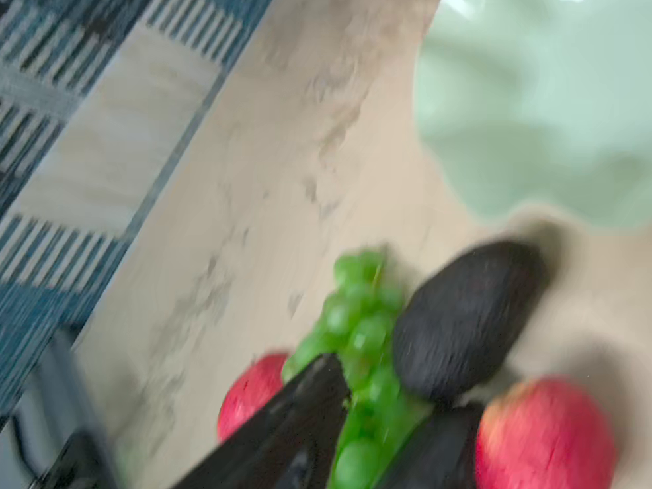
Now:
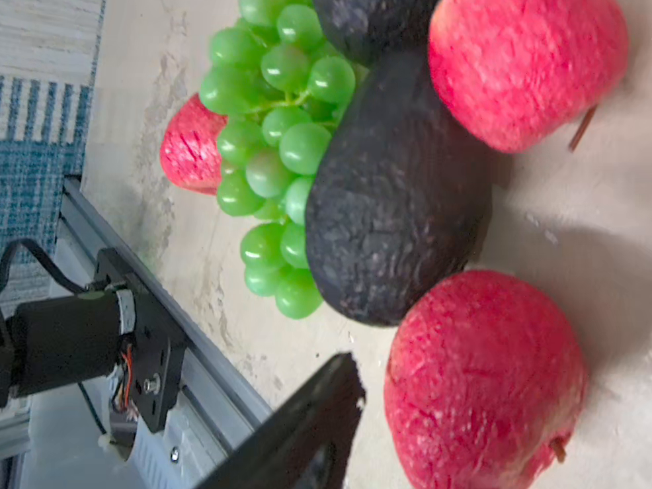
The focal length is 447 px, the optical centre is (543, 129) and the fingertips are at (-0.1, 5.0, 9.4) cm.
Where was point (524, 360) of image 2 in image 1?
out of view
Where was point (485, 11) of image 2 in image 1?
[523, 453]
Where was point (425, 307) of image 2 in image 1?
out of view
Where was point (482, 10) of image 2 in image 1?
[522, 452]
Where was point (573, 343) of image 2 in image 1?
out of view
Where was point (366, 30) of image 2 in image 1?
[429, 394]
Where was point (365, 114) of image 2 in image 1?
[417, 477]
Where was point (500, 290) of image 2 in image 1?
out of view
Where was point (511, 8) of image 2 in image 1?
[541, 458]
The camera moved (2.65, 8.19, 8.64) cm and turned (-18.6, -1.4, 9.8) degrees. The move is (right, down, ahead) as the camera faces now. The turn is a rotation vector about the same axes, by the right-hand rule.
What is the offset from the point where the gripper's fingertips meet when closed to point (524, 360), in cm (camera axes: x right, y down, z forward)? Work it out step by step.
In image 1: out of view, so can't triangulate
Estimated depth ≈ 11.3 cm
Right of the camera ≈ -0.5 cm
Down from the camera ≈ 5.4 cm
From the fingertips = (right, down, depth) − fingertips = (-0.5, 5.4, 11.3) − (-0.1, 5.0, 9.4) = (-0.4, 0.4, 1.9) cm
Between the fingers? maybe
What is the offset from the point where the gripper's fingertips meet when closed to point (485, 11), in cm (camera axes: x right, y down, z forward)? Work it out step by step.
In image 1: (523, 453)
Lens distortion: small, but non-square pixels can throw off triangulation
Estimated depth ≈ 11.2 cm
Right of the camera ≈ -1.5 cm
Down from the camera ≈ -2.8 cm
From the fingertips = (right, down, depth) − fingertips = (-1.5, -2.8, 11.2) − (-0.1, 5.0, 9.4) = (-1.4, -7.8, 1.8) cm
Between the fingers? no
